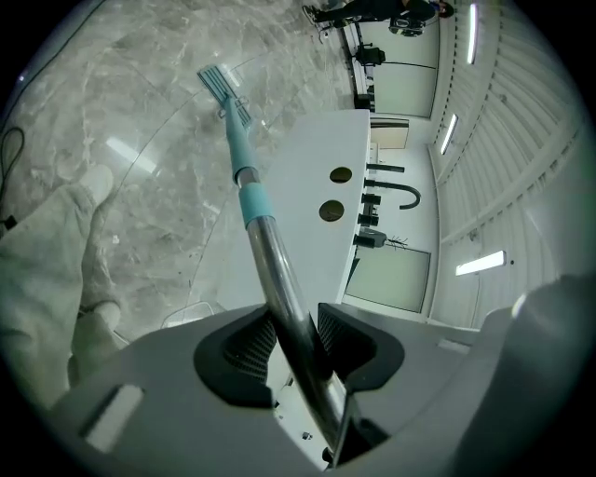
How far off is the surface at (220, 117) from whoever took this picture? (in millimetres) ~462 millimeters.
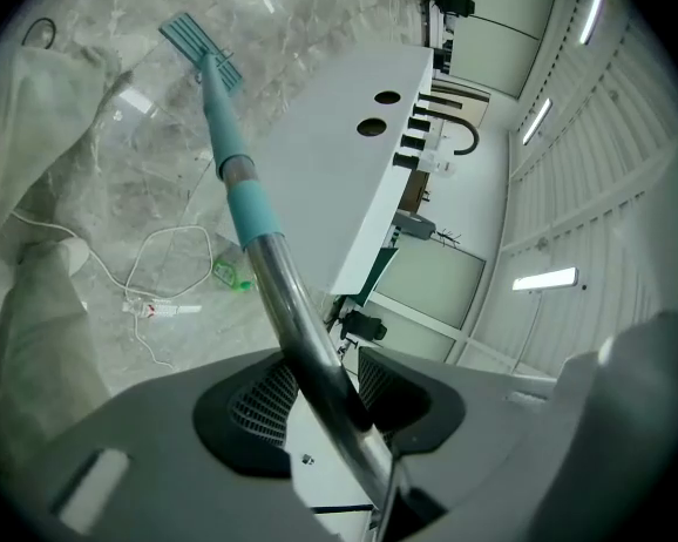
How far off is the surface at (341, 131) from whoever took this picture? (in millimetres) ~558 millimeters.
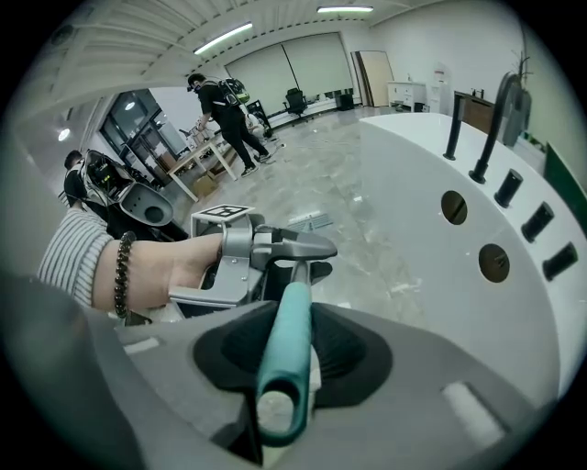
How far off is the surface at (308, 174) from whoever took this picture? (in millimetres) ~1471 millimeters.
